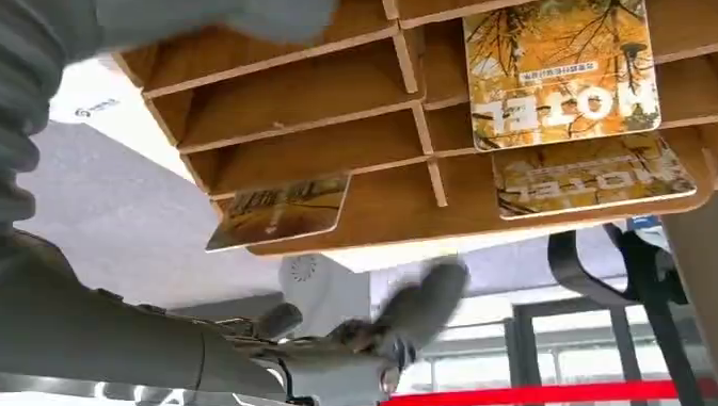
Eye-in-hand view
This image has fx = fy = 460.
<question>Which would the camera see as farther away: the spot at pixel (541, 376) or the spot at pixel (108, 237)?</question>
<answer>The spot at pixel (541, 376).</answer>
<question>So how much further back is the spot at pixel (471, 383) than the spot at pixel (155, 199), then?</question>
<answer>About 1.48 meters.</answer>
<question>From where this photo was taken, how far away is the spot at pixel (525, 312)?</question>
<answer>About 3.22 meters.</answer>
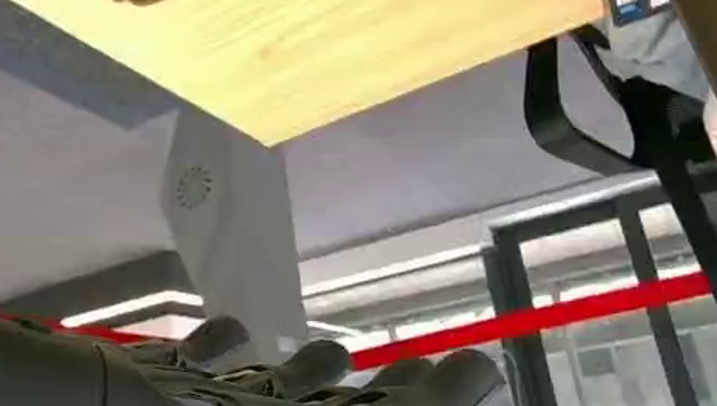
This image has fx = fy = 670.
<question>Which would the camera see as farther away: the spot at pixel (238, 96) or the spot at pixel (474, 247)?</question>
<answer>The spot at pixel (474, 247).</answer>
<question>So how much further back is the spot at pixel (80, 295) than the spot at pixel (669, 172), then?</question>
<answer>About 2.23 meters.</answer>
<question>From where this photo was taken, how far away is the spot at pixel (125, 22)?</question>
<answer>About 0.46 meters.</answer>
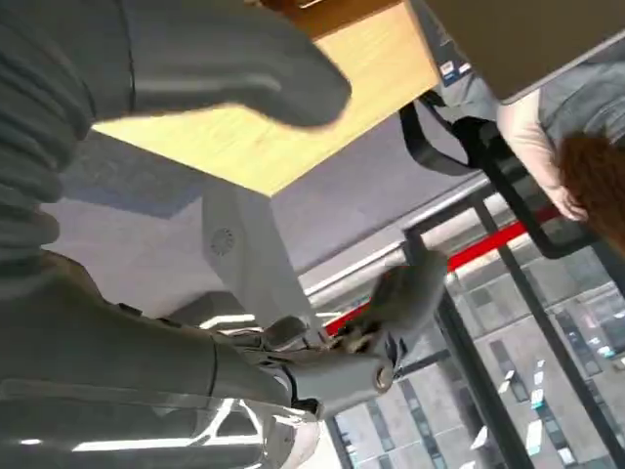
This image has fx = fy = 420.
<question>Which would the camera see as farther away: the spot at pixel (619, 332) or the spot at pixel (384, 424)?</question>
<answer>The spot at pixel (384, 424).</answer>
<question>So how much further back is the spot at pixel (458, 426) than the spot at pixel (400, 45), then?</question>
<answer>About 2.66 meters.</answer>
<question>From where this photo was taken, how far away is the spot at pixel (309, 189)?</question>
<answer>About 2.44 meters.</answer>
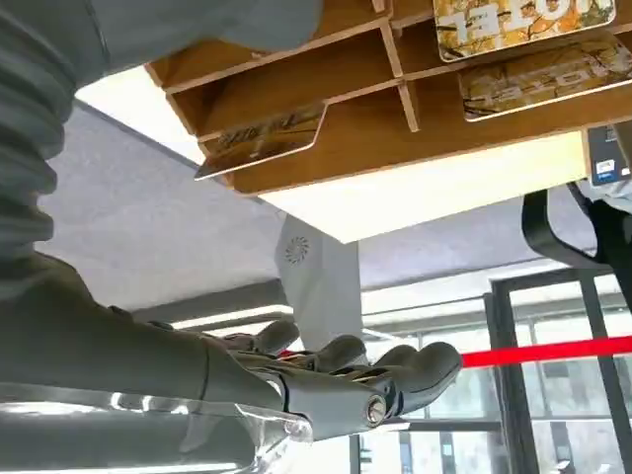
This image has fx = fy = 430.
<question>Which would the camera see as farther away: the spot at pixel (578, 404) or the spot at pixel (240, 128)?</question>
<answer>The spot at pixel (578, 404).</answer>
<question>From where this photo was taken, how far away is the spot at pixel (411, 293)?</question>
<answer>About 3.42 meters.</answer>
